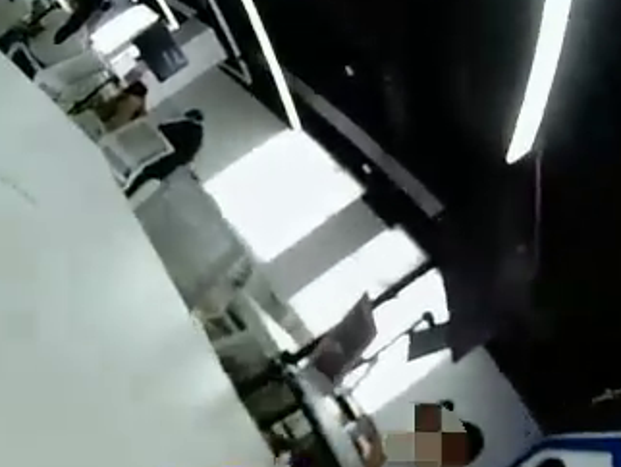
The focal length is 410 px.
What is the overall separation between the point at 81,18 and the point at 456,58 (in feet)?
8.165

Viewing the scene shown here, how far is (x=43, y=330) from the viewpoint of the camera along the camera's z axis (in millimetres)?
299

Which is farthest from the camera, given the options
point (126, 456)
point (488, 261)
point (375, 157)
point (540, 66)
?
point (375, 157)

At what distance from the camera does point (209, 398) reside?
59.3 cm

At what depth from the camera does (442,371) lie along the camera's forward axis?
4288 millimetres

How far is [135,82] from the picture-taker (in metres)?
3.069

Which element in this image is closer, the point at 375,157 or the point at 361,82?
the point at 361,82

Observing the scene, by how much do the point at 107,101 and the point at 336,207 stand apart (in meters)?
3.169

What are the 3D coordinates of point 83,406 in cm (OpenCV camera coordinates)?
(-18.8, 14.3, 28.3)

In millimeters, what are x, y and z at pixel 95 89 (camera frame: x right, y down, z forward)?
(-1817, -1339, 3093)

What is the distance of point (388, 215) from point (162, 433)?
496.8cm

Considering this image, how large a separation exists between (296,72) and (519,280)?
13.817ft

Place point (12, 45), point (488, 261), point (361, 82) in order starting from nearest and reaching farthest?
1. point (488, 261)
2. point (12, 45)
3. point (361, 82)

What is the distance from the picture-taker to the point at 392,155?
14.186 ft

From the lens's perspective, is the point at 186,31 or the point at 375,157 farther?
the point at 186,31

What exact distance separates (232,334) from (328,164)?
3.757 m

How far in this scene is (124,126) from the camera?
105.81 inches

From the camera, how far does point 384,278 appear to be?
490.3 centimetres

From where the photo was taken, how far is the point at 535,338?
3.671 m

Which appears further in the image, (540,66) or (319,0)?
(319,0)

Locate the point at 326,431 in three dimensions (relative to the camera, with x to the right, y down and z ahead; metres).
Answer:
(0.045, 0.409, 0.786)

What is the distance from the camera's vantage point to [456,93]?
2.814 meters

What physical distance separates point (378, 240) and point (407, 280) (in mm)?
4077
